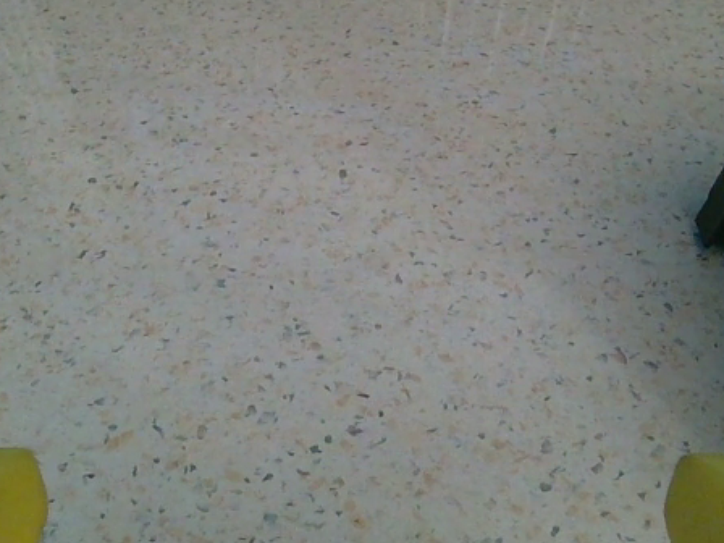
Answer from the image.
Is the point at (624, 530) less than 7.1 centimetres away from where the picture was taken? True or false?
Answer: false
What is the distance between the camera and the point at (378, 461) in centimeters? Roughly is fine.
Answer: 17
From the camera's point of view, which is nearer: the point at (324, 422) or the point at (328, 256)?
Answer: point at (324, 422)
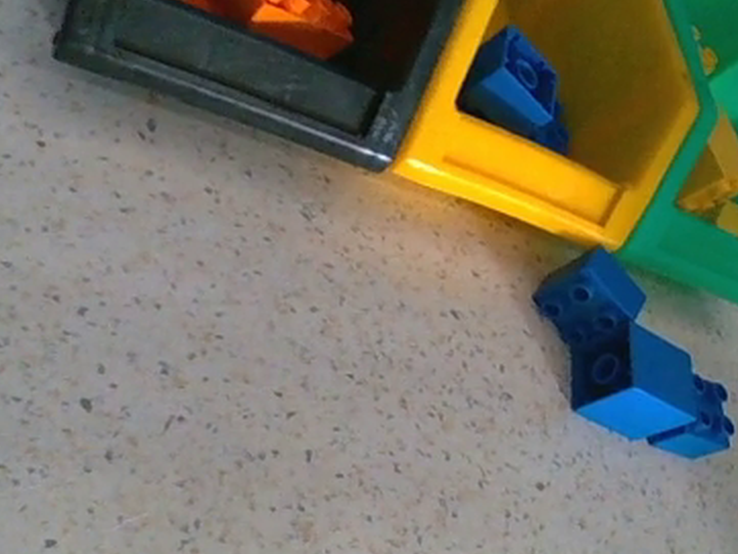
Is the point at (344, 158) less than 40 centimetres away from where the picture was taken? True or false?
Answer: true
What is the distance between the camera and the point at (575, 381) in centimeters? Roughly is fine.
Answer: 34
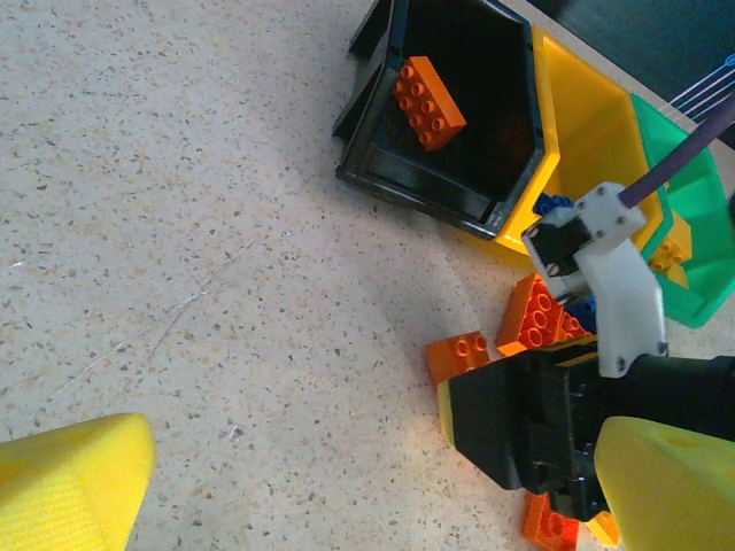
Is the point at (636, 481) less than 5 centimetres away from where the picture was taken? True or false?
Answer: false
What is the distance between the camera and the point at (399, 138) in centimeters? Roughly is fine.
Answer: 34
